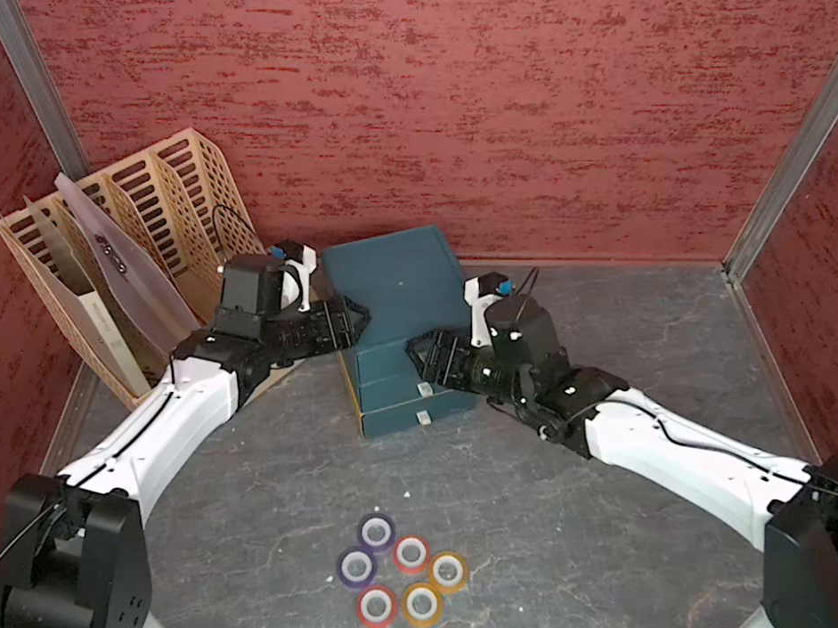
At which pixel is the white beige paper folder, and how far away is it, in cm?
(81, 284), 78.6 cm
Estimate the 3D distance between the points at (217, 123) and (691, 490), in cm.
86.8
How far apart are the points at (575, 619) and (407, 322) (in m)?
0.440
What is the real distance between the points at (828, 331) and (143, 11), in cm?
113.6
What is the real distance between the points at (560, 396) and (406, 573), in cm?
38.8
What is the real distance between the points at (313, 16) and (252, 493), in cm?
68.3
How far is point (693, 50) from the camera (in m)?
0.946
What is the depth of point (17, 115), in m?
0.952
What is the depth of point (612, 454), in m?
0.600
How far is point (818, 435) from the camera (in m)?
1.043
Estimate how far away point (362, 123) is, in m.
1.039
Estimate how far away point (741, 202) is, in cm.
116.7
